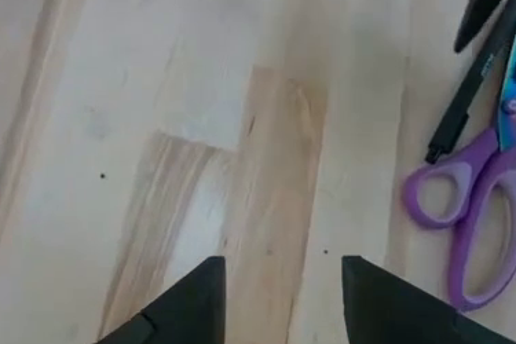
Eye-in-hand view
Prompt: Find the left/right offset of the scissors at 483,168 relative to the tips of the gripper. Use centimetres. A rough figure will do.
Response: Approximately 12 centimetres right.

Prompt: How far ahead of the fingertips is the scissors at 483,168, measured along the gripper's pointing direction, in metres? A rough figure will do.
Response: Roughly 0.15 metres.

